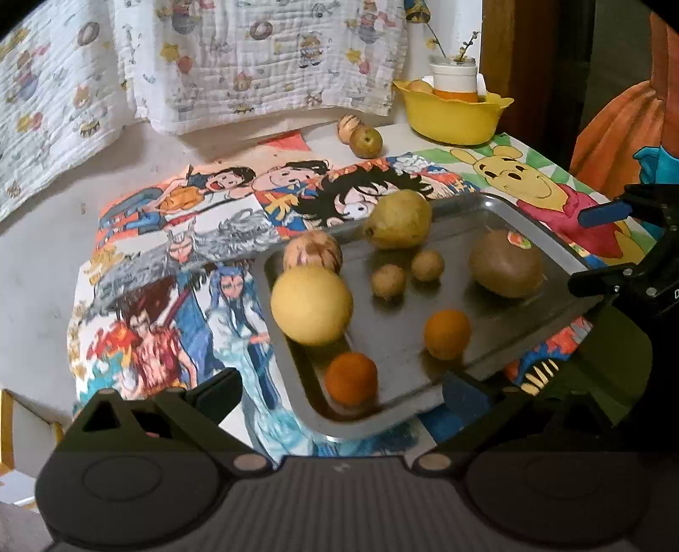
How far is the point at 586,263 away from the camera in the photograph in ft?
0.828

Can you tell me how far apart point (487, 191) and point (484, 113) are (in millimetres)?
164

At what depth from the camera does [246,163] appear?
0.471m

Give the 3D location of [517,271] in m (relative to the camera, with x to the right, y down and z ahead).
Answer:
(0.139, -0.018, 0.223)

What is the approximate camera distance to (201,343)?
0.239 metres

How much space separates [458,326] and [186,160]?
0.481 m

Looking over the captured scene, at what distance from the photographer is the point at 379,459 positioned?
6.1cm

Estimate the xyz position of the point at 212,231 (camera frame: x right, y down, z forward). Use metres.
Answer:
(-0.152, -0.073, 0.342)

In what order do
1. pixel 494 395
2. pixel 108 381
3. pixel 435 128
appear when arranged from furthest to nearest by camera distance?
pixel 435 128 → pixel 108 381 → pixel 494 395

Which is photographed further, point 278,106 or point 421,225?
point 278,106

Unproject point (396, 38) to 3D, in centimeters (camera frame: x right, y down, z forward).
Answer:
(9.6, -45.6, 41.7)

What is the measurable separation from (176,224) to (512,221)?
1.371 ft

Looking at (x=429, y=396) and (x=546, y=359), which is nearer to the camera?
(x=429, y=396)

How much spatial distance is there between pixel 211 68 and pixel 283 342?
39.8 centimetres

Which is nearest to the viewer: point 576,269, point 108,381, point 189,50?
point 108,381

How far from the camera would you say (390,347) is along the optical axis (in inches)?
9.09

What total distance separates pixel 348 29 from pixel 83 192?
20.18 inches

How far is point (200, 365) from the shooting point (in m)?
0.227

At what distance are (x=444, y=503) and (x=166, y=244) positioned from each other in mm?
380

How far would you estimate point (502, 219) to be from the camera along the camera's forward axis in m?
0.334

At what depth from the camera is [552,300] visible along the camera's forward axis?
247 millimetres

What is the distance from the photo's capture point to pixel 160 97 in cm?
29.9
